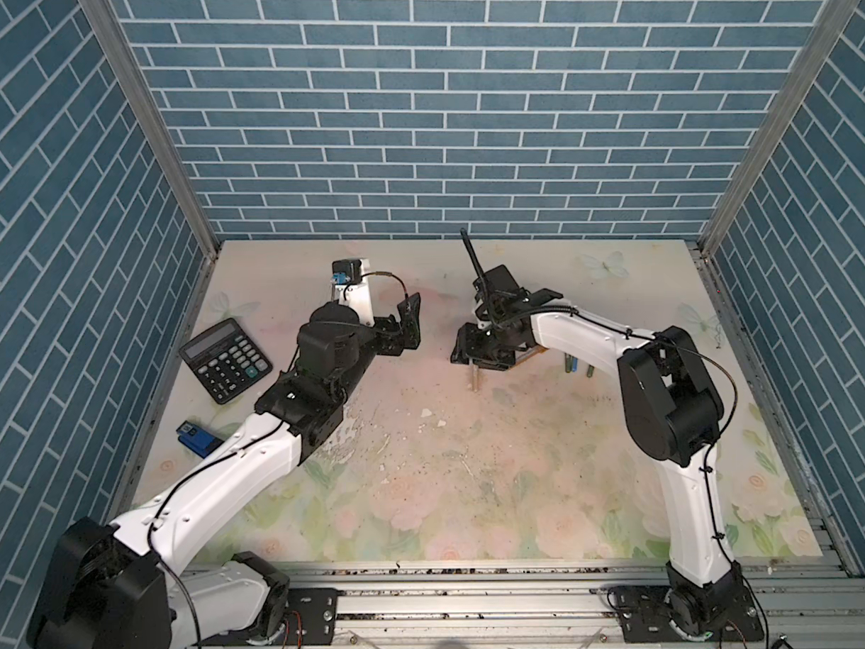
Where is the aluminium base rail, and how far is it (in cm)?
(456, 629), 74.7 cm
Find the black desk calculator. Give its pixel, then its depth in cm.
(229, 364), 100.4 cm
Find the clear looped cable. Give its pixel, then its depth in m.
(452, 643), 0.751 m
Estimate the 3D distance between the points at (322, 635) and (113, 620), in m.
0.42
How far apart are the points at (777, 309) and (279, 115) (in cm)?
104.7
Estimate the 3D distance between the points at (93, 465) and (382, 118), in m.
0.79
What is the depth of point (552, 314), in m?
0.72
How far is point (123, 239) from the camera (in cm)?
93.4
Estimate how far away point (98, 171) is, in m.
0.87
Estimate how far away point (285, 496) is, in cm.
86.6
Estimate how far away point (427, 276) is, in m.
1.17
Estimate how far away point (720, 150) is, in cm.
107.6
